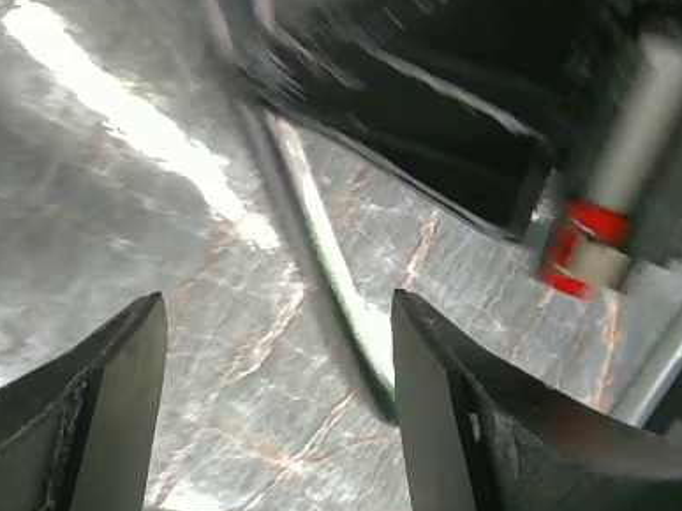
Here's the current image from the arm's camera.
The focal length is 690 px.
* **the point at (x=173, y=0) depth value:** 15.8 centimeters
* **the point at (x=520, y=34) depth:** 12.6 centimeters
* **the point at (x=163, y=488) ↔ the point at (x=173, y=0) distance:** 13.4 centimeters
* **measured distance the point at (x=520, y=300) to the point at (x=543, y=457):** 20.0 centimeters
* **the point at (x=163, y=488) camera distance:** 19.8 centimeters
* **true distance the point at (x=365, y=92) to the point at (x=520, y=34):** 3.7 centimeters
